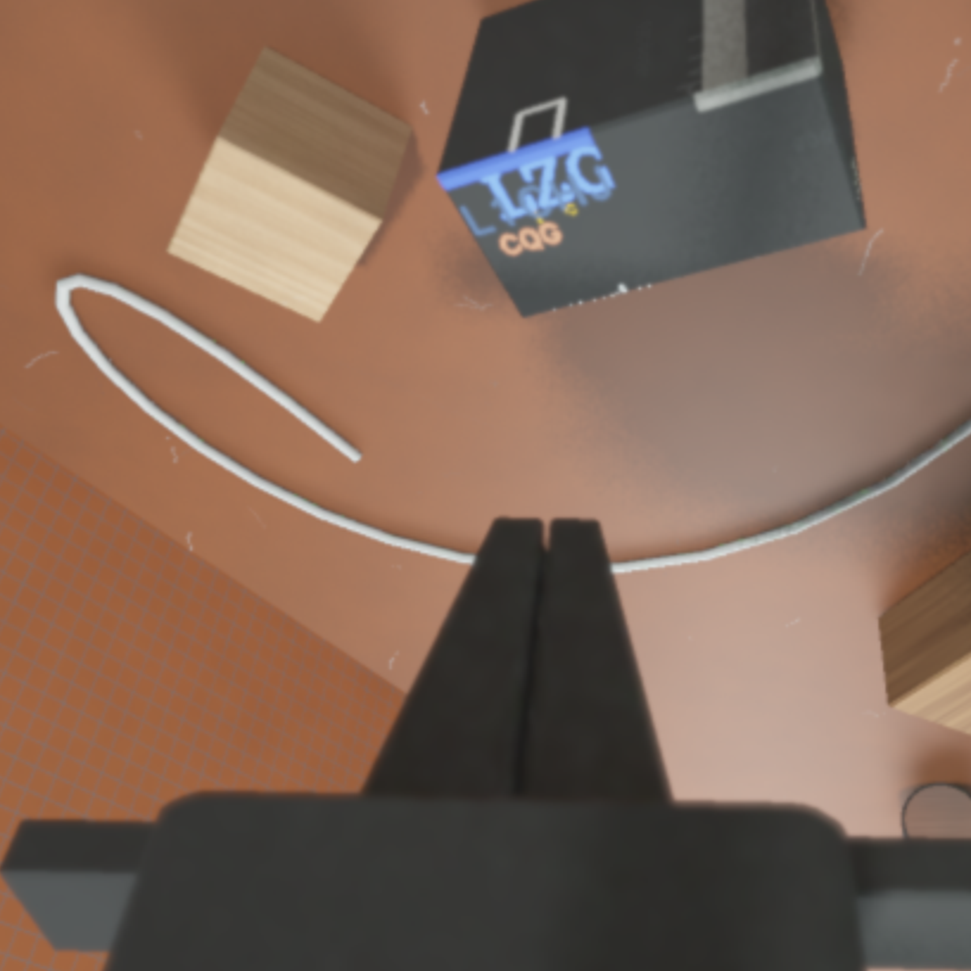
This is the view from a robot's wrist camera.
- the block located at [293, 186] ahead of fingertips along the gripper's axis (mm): 91
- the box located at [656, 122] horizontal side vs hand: right
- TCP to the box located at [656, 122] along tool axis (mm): 64
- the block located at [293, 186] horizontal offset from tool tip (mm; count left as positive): +55
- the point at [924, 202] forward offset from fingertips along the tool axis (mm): 122
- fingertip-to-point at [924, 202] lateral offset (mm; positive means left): -75
